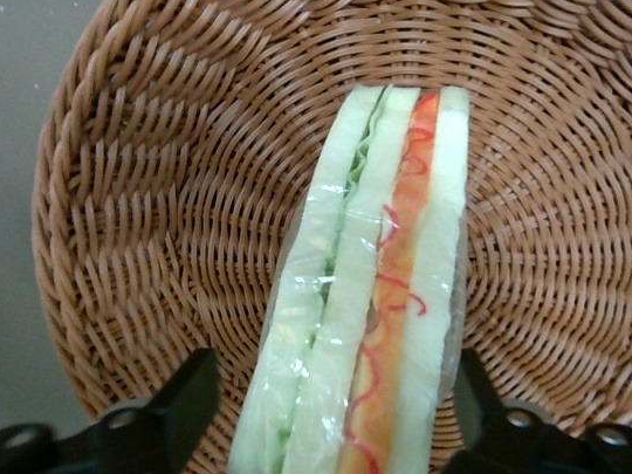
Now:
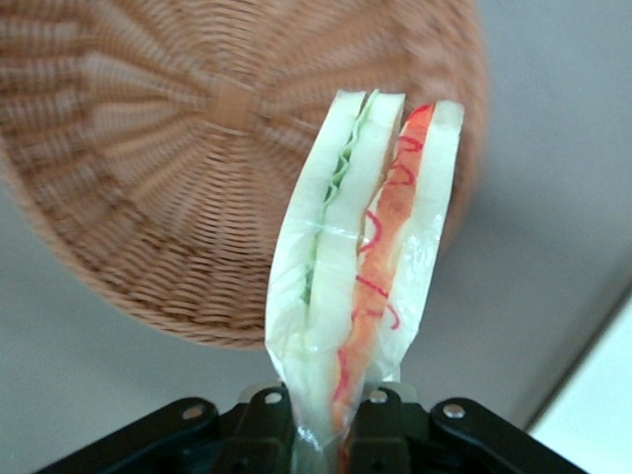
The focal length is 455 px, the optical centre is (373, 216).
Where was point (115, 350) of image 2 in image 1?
hidden
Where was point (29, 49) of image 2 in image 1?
[159, 84]
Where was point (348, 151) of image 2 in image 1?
moved
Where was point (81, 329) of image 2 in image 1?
hidden
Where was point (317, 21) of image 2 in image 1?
[566, 204]
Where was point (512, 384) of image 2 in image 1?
out of view
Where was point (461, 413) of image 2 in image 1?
on the gripper
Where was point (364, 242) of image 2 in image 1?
moved
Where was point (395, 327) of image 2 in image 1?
moved
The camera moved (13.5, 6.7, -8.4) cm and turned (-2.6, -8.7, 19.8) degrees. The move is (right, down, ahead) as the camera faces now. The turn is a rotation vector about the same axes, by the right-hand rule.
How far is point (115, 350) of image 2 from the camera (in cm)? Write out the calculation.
Same point in image 1: hidden, so can't triangulate
Estimated depth ≈ 36.9 cm
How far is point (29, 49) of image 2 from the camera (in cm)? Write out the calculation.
Same point in image 1: (159, 84)
Lens distortion: small
Corrected for the turn = (159, 84) rotated by (2.6, 8.7, -19.8) degrees = (202, 136)
Shift in x = 202 − 29 = 173 px
Pixels from centre = 202 − 373 = -171 px
Depth = (focal length × move right − pixels from centre × move ahead) / shift = (455 × 13.5 − (-171) × (-8.4)) / 173 = (6142.5 − 1436.4) / 173 = 4706.1 / 173 = 27.2 cm
